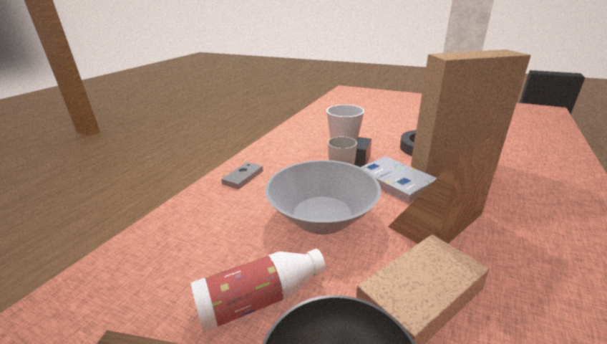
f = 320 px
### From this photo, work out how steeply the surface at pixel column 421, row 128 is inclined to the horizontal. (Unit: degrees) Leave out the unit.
90

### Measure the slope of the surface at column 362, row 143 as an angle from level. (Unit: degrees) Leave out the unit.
0

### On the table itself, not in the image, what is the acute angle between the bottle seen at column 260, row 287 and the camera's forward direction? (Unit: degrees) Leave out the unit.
65

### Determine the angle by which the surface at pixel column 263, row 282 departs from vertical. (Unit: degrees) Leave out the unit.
49

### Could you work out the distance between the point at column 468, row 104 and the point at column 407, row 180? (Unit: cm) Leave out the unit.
16.6

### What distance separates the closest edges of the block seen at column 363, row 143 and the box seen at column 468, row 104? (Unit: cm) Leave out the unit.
8.7

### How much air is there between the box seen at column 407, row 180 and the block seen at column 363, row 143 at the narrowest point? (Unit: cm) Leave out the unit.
1.3

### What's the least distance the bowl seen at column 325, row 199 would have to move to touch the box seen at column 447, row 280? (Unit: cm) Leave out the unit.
7.2

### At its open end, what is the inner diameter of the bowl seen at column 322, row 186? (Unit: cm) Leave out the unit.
16.9

